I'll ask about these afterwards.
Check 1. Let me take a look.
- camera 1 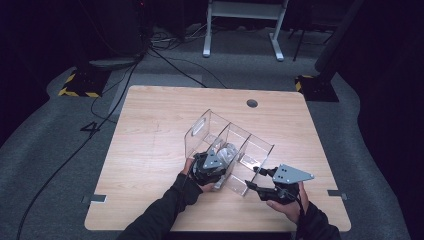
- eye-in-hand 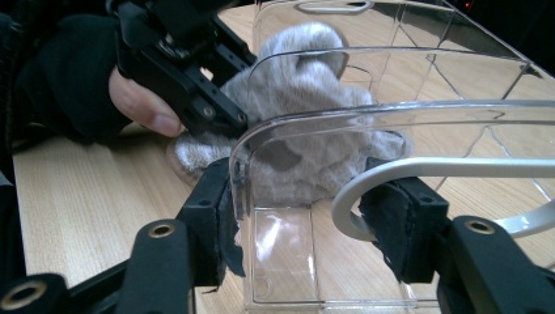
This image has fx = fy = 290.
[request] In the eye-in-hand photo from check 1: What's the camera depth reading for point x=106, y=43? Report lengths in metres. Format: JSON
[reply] {"answer_m": 0.181}
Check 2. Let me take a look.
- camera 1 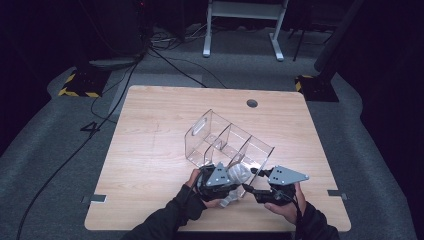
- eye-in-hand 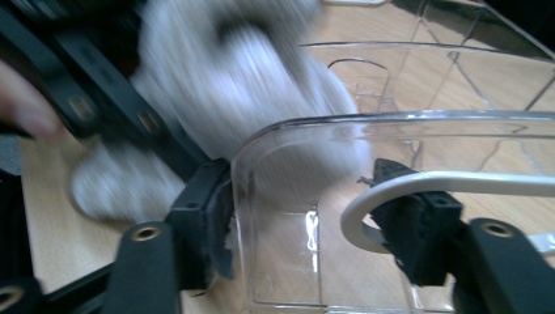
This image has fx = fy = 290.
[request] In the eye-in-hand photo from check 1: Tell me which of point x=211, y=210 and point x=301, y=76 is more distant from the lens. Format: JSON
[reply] {"answer": "point x=301, y=76"}
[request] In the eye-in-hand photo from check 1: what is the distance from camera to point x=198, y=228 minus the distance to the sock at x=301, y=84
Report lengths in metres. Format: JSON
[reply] {"answer_m": -0.091}
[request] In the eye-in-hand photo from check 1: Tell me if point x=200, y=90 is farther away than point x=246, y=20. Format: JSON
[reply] {"answer": false}
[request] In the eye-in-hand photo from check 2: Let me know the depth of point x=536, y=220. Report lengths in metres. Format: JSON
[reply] {"answer_m": 0.225}
